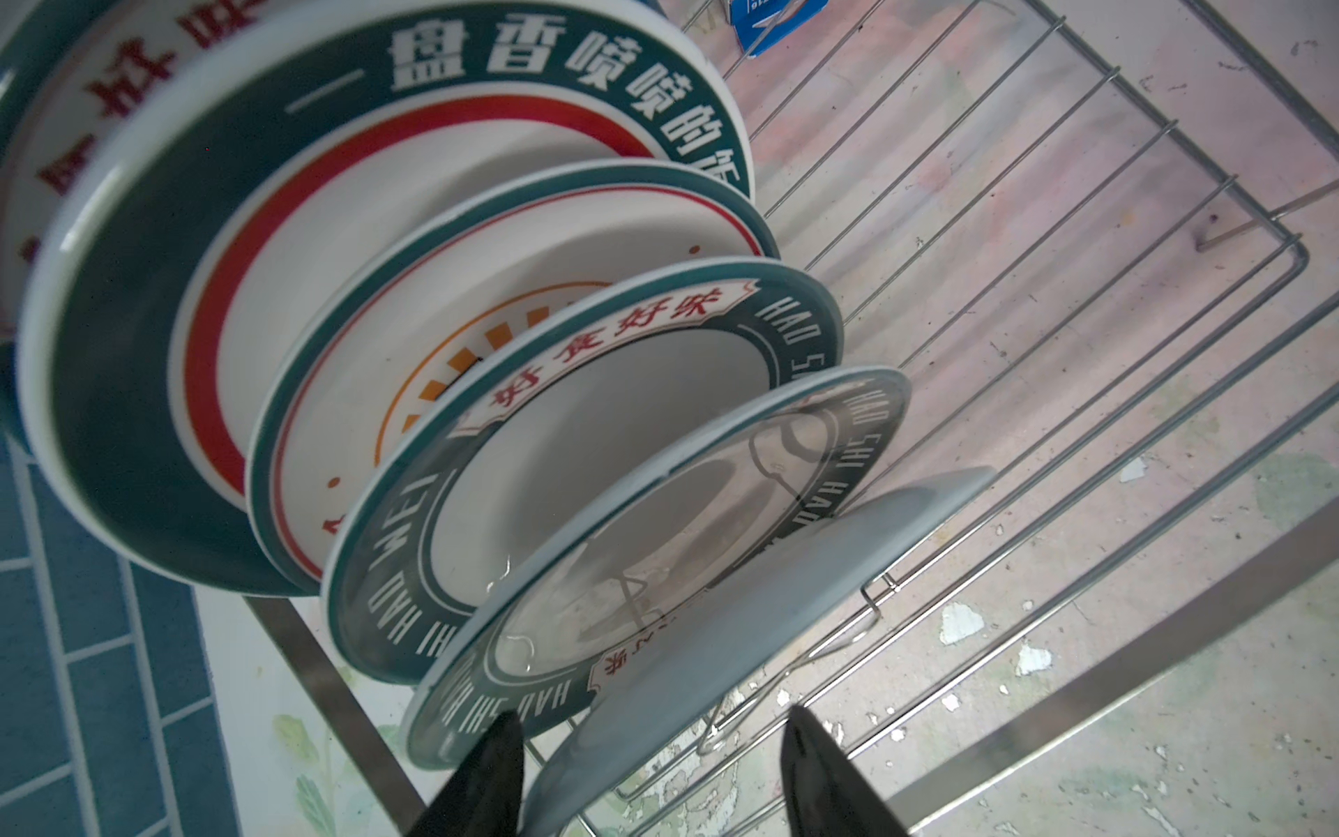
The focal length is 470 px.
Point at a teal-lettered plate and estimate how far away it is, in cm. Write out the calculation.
Position in the image: (579, 361)
Opposite edges: (327, 615), (785, 266)
Size in pixels = sqrt((785 - 327)^2 + (615 - 266)^2) = 576 px
True size: about 13.7 cm
Depth = focal length * true size / size in pixels = 470 * 13.7 / 576 = 11.2 cm
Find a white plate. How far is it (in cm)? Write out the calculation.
Position in the image: (583, 224)
Opposite edges: (247, 496), (695, 171)
Size in pixels = sqrt((695 - 247)^2 + (496 - 171)^2) = 553 px
True size: about 13.6 cm
Depth = focal length * true size / size in pixels = 470 * 13.6 / 553 = 11.6 cm
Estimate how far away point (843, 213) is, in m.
0.24
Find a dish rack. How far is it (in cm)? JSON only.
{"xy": [1006, 216], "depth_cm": 22.1}
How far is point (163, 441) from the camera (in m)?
0.11
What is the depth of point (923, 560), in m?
0.23
